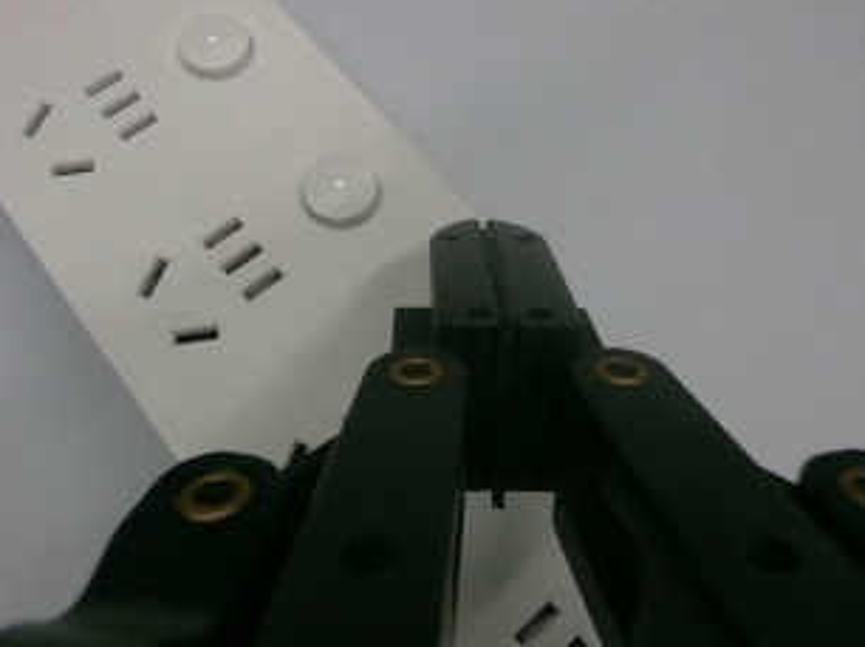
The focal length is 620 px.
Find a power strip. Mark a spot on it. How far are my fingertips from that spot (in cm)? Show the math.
Where the fingertips would meet: at (496, 319), depth: about 11.2 cm
Power strip: at (227, 204), depth: about 11.5 cm
Ahead = object depth - fingertip depth = 11.5 - 11.2 = 0.3 cm
Right of the fingertips: about -5.0 cm
Down from the fingertips: about -2.1 cm
Total distance = sqrt(ahead^2 + right^2 + down^2) = sqrt(0.3^2 + (-5.0)^2 + (-2.1)^2) = 5.4 cm
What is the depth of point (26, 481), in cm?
12.5
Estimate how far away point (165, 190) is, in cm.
11.5
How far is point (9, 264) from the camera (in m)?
0.141
